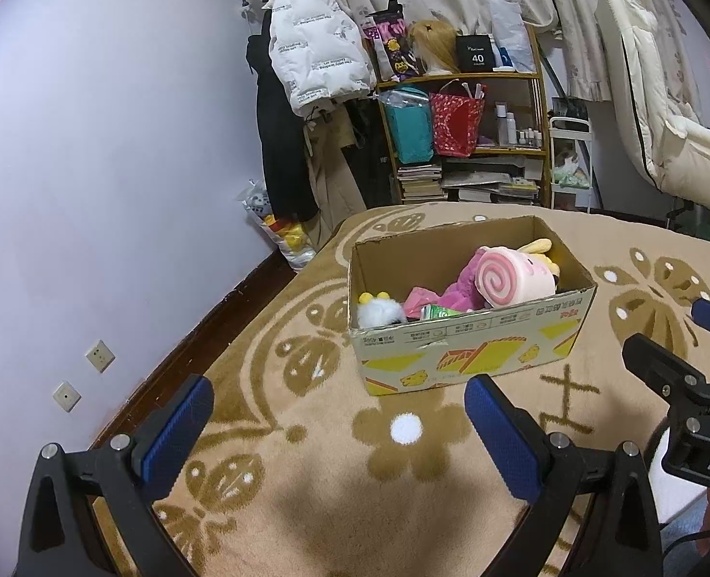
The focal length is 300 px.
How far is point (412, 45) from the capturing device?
36.69 inches

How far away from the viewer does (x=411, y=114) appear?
101.0cm

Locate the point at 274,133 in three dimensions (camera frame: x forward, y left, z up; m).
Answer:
(1.042, 0.314, 0.617)

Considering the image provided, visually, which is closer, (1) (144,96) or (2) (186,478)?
(2) (186,478)

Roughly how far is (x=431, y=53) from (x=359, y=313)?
47.17 inches

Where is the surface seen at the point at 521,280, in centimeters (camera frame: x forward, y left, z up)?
(22.8, -14.3, 0.7)

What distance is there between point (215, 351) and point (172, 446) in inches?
49.73

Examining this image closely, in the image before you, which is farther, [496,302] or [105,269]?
[105,269]

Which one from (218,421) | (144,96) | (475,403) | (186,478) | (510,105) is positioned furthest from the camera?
(510,105)

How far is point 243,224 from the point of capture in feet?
4.174

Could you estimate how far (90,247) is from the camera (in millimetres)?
688

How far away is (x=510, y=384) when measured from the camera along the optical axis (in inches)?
11.15

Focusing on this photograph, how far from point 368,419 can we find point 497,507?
16.2 centimetres

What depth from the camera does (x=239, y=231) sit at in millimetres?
1257

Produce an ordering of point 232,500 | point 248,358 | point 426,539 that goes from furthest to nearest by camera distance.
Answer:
point 248,358
point 232,500
point 426,539

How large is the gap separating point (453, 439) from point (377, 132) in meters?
1.326

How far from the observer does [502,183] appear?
3.701ft

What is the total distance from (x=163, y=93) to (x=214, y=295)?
0.898m

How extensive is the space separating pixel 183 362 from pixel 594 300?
4.235ft

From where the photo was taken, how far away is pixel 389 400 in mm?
305

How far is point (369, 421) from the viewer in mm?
287

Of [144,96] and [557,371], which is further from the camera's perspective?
[144,96]

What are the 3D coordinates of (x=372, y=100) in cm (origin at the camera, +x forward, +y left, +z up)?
(114.4, -9.0, 83.7)
